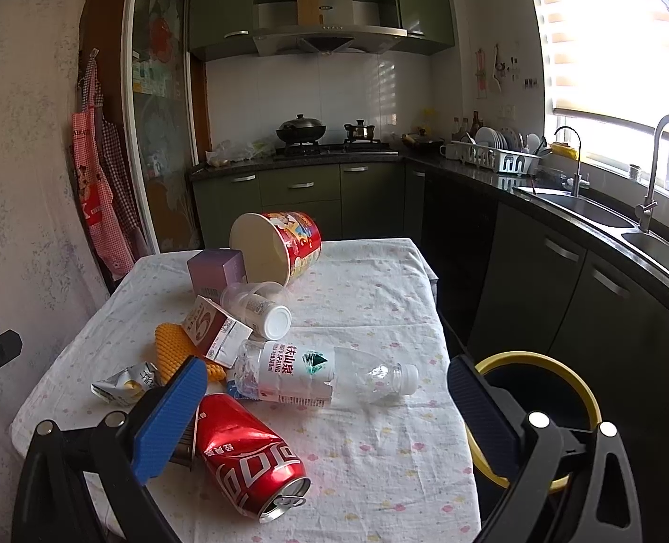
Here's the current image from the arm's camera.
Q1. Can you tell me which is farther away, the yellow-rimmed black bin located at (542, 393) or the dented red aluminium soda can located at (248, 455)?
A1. the yellow-rimmed black bin

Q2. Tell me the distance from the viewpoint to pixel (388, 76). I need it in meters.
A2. 1.789 meters

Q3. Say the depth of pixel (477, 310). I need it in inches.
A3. 41.7 inches

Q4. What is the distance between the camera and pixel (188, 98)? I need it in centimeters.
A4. 140.5 centimeters

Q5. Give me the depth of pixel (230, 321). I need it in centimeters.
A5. 28.9 centimeters

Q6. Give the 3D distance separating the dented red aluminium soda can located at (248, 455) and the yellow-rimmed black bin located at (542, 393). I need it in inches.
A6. 16.9 inches

